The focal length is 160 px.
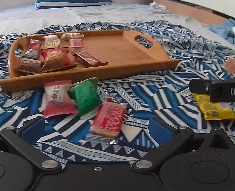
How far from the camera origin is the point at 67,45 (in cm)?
39.4

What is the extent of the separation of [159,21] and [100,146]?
0.754 metres

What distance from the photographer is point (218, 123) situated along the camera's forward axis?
0.225 metres

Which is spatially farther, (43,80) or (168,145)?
(43,80)

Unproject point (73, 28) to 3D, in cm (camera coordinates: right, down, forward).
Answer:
(-15.5, -24.2, 53.0)

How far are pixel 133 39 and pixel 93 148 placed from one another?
0.378 metres

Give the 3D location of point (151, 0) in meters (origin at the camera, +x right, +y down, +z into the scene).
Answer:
(0.448, -1.129, 1.678)

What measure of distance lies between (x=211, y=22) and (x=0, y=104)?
1.366m

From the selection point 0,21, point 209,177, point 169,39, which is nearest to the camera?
point 209,177

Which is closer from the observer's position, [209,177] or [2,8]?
[209,177]

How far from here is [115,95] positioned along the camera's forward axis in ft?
0.858

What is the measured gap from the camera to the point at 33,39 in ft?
1.251

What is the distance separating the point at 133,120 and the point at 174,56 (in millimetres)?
294

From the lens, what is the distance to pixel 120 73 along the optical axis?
11.95 inches

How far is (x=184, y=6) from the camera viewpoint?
1.192m

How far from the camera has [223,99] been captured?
0.136 m

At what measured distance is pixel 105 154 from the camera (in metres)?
0.174

